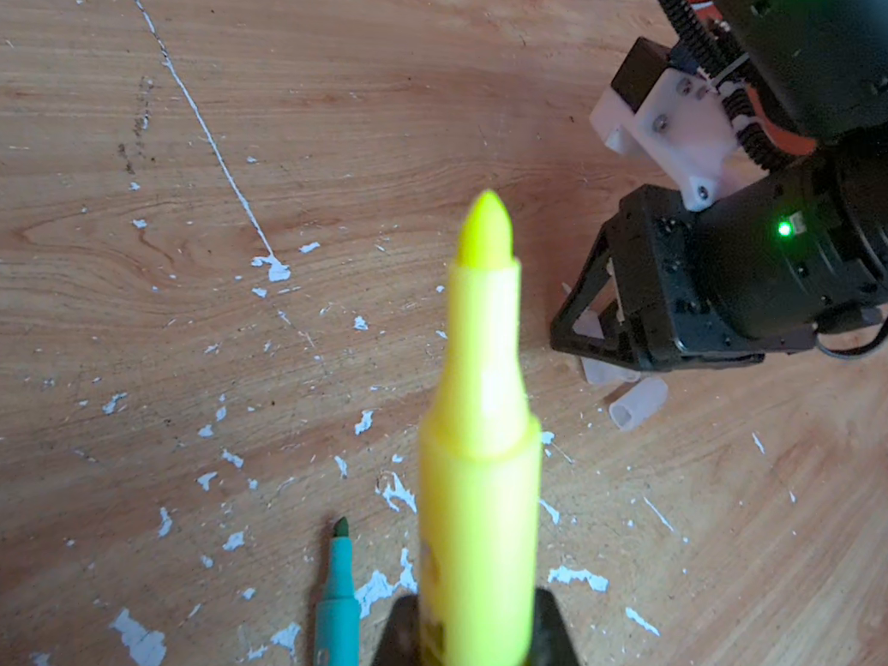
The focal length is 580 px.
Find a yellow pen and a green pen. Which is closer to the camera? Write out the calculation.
Yellow pen: at (457, 663), depth: about 6.3 cm
Green pen: at (337, 609), depth: about 19.6 cm
Depths: 6.3 < 19.6
Closer: yellow pen
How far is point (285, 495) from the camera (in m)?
0.22
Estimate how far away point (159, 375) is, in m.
0.22
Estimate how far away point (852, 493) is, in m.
0.37
